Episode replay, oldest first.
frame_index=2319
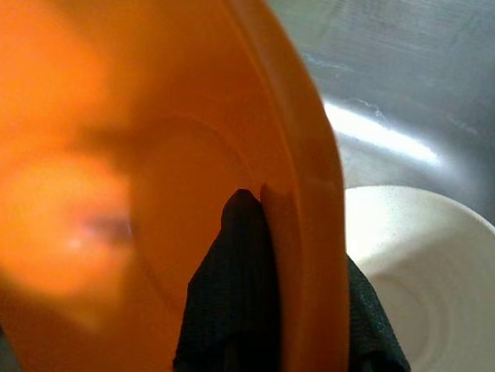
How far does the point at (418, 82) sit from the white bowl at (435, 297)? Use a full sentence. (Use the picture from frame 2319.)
The distance from the white bowl at (435, 297) to the point at (418, 82) is 180 mm.
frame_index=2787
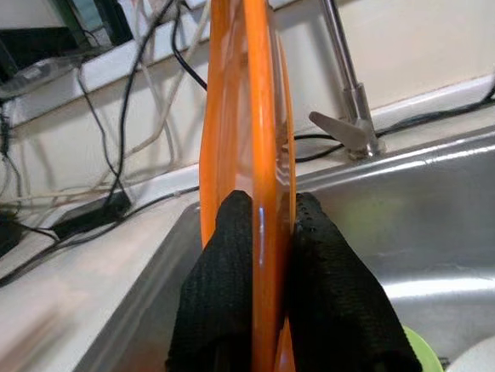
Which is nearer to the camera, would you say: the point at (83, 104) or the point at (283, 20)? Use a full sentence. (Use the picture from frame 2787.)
For the point at (83, 104) versus the point at (283, 20), closer to the camera is the point at (283, 20).
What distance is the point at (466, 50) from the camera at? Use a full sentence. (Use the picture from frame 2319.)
The camera is separated from the point at (466, 50) by 256 mm.
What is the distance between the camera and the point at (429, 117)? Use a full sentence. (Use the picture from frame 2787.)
The image puts the point at (429, 117) at a depth of 408 mm.
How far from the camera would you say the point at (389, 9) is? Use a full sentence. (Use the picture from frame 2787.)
The estimated depth of the point at (389, 9) from the camera is 380 mm.
